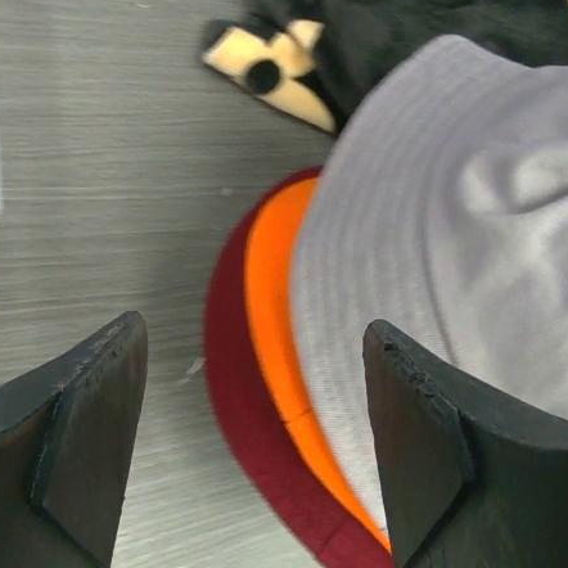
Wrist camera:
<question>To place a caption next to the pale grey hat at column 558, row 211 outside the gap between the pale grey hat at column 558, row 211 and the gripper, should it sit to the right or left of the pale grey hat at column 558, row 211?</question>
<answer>Right.</answer>
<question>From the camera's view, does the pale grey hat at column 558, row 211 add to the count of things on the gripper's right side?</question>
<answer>Yes.</answer>
